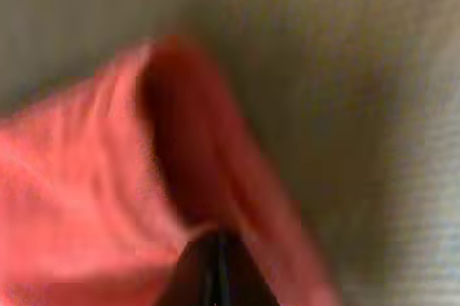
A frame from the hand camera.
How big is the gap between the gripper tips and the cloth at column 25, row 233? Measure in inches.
Close to 2.4 inches.
